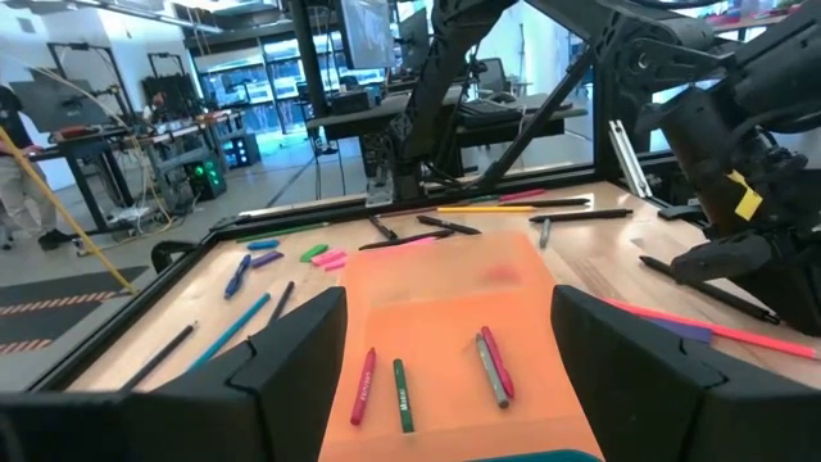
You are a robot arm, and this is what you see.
In which direction, leftward or rightward from the camera, would a sideways sweep of the red pencil near (485, 329) bring it into contact with the pink pencil near (793, 348)?
rightward

If a robot that mixes up left and right were told to grab the one on the left in this view, which of the red pencil near (485, 329) or the blue pencil near (254, 308) would it grab?
the red pencil

Which half of the photo would you search to find the pink pencil near (793, 348), left or right?
right

With two side-by-side cameras at this spot, which would have the smaller pixel offset between views: the pink pencil near (793, 348) or the blue pencil near (254, 308)?
the blue pencil

